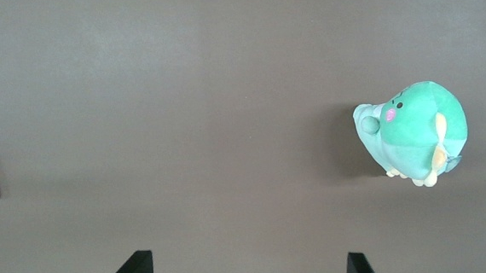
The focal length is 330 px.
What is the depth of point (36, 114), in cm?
57.5
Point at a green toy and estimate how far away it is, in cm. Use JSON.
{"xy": [413, 134], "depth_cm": 40.0}
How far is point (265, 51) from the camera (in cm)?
55.4
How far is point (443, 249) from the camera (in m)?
0.610
